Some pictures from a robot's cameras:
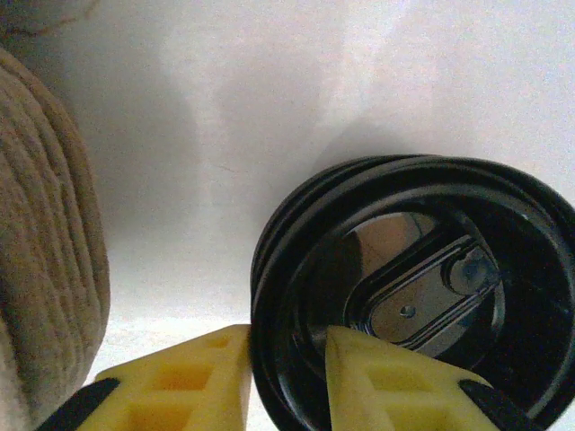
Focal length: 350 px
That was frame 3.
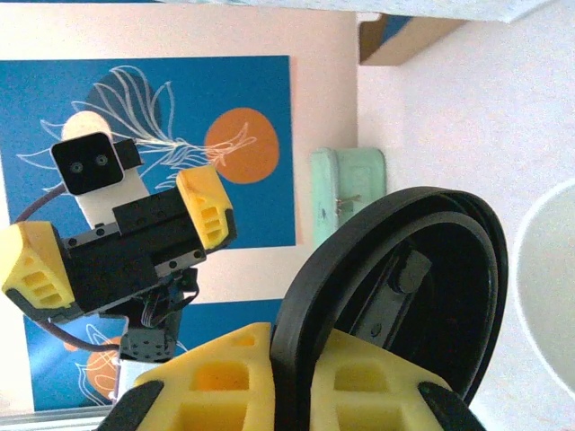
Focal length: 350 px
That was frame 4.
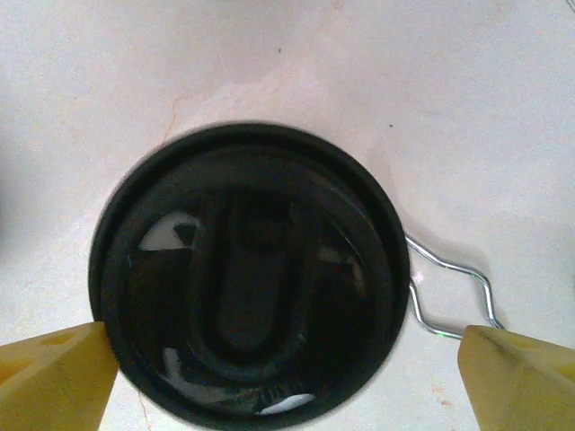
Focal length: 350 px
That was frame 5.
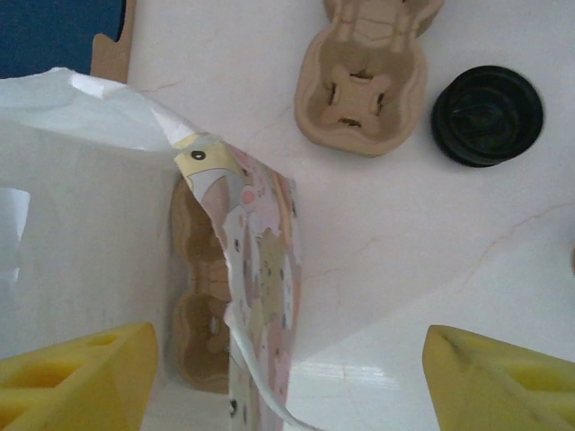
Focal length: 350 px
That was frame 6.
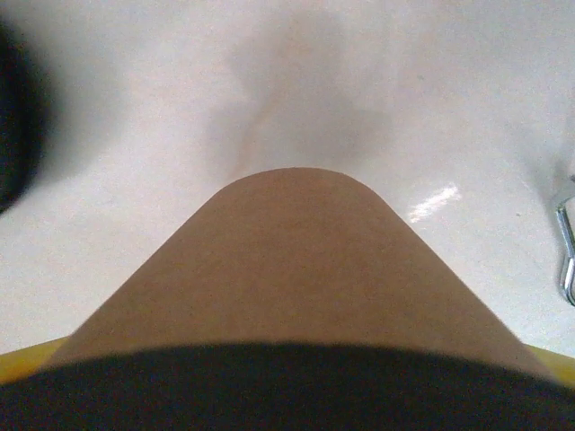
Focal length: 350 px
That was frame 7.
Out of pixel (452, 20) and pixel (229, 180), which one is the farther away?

Pixel (229, 180).

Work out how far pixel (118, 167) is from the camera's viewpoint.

About 148 millimetres.

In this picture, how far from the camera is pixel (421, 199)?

About 150 millimetres.

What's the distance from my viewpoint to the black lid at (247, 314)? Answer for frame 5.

About 94 millimetres.

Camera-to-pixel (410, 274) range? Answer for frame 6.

About 366 millimetres.

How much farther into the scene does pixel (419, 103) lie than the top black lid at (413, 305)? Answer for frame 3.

About 23 millimetres.

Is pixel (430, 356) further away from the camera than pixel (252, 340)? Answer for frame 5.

Yes.

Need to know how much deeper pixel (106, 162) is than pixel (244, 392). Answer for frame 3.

About 48 millimetres.

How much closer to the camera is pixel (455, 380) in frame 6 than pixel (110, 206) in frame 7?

77 millimetres.

